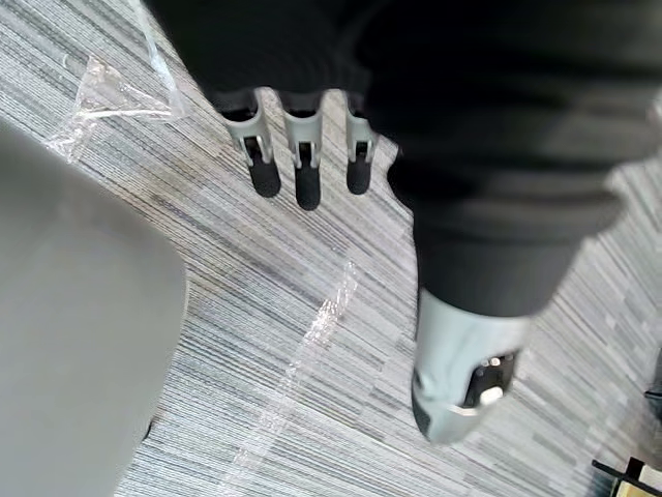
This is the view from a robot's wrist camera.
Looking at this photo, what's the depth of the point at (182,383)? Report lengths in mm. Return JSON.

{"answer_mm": 524}

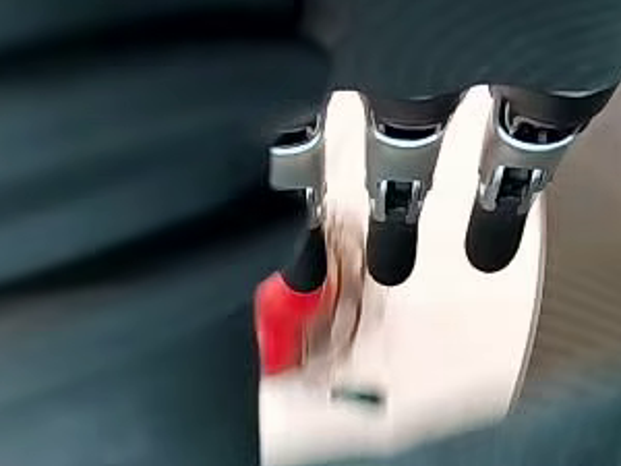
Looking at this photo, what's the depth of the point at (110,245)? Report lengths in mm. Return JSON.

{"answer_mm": 63}

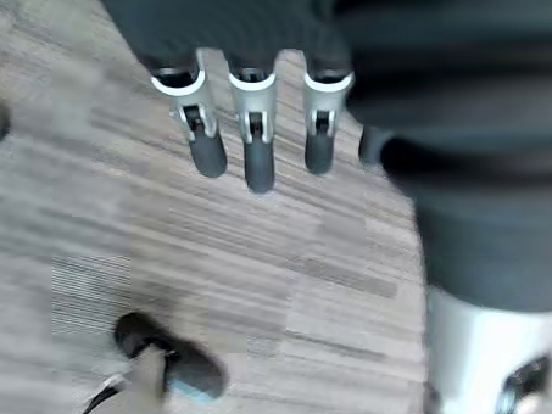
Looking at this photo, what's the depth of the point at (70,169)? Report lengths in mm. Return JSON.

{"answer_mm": 541}

